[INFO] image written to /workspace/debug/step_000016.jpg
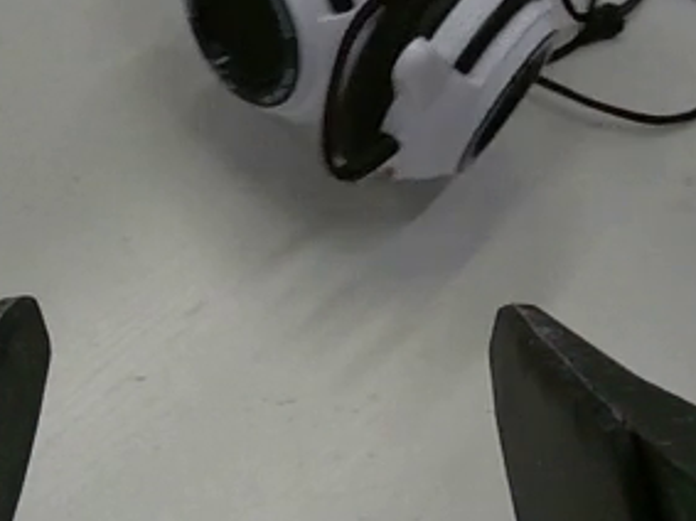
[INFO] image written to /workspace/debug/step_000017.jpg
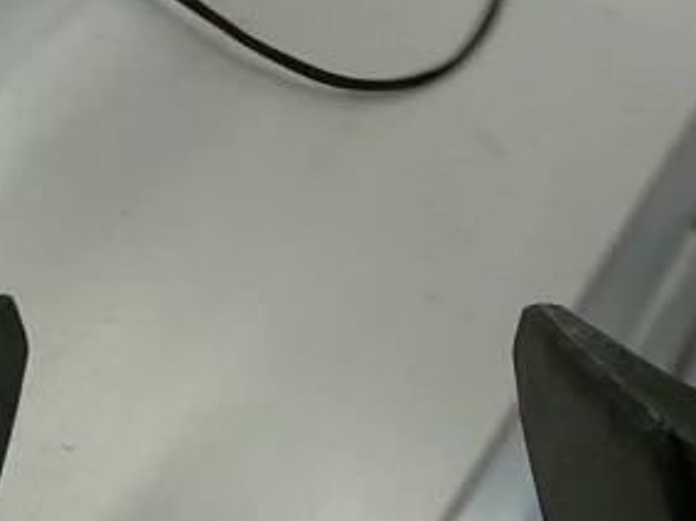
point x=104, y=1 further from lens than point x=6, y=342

Yes

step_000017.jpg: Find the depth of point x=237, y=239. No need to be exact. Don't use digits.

Thirty-one centimetres

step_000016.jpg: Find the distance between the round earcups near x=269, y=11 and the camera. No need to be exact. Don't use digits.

Thirty-three centimetres

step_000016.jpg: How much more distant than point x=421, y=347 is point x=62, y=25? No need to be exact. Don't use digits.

Six centimetres

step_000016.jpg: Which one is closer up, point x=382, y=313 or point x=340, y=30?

Point x=340, y=30

